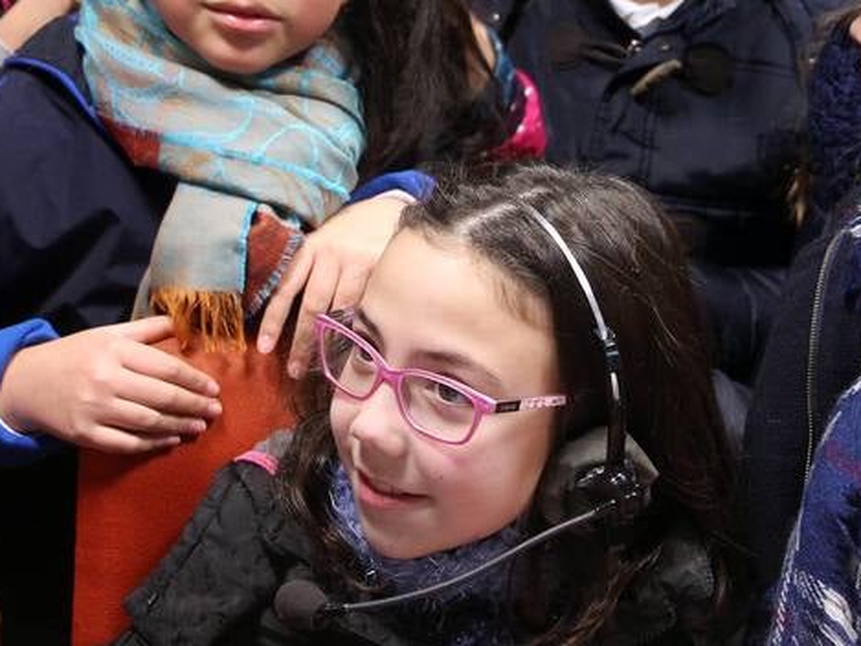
<question>Which object has the greater depth, the black headset microphone or the point at (417,33)?</question>
<answer>Farther: the point at (417,33)</answer>
<question>Which object has the greater depth, the point at (645,437) or the point at (423,35)?</question>
<answer>Farther: the point at (423,35)</answer>
<question>Between the black headset microphone located at (581,483) and the point at (423,35), what's the distance?</question>
<answer>I'd say 41 cm.</answer>
<question>what is distance of the teal scarf located at (219,142) to the camera</question>
<answer>164 cm.</answer>
<question>Does the gap between the lens and the point at (483,369) exceed 100 cm? Return a boolean.</question>
<answer>true</answer>
